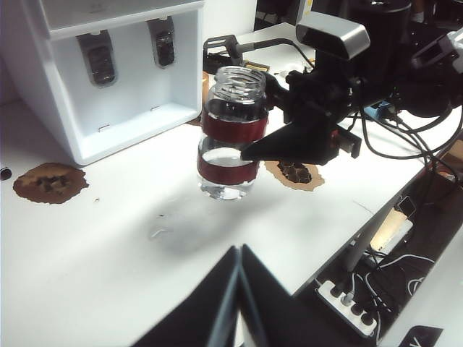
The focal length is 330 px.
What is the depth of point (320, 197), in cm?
53.7
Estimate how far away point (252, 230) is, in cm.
48.1
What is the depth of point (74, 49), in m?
0.45
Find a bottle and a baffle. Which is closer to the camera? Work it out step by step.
Bottle: at (230, 133), depth ≈ 28.5 cm
Baffle: at (164, 45), depth ≈ 50.6 cm
Depths: 28.5 < 50.6
Closer: bottle
